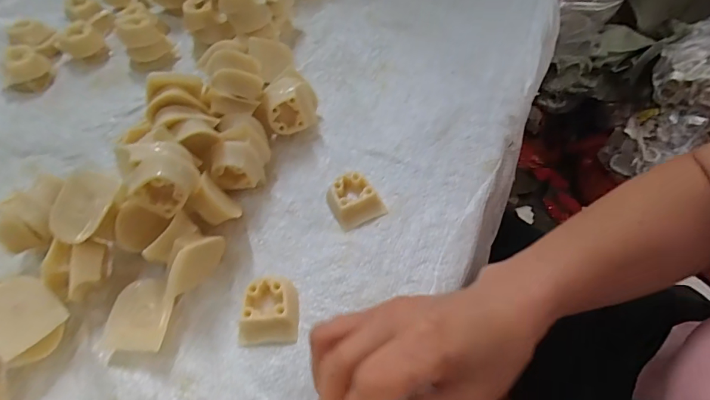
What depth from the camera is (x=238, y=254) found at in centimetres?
31.7

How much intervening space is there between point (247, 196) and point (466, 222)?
6.83 inches

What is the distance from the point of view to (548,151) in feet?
4.194

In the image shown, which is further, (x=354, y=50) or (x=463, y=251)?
(x=354, y=50)

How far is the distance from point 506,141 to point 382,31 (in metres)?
0.193

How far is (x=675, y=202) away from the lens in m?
0.266

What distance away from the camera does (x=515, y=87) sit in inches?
16.41

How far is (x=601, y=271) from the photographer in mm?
257

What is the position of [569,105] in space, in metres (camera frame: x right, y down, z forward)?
(0.619, -0.273, 1.233)

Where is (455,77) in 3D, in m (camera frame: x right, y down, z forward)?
(0.099, -0.120, 0.422)

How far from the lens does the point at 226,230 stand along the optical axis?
1.074ft

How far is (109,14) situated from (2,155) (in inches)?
8.38

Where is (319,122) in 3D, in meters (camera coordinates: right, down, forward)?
(-0.032, -0.071, 0.390)

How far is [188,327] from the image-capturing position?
11.22 inches

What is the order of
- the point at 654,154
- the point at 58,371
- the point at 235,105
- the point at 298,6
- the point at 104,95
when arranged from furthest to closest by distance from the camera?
the point at 654,154
the point at 298,6
the point at 104,95
the point at 235,105
the point at 58,371

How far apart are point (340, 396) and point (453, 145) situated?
0.236 meters

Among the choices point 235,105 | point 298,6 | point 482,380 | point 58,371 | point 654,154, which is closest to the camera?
point 482,380

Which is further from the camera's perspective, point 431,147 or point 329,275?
point 431,147

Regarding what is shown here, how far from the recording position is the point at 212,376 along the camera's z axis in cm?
26.9

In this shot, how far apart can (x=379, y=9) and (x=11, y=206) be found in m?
0.398

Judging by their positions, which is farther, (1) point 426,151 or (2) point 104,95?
(2) point 104,95

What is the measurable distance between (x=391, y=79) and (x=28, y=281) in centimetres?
33.8

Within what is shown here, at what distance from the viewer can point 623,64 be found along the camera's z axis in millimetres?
1101
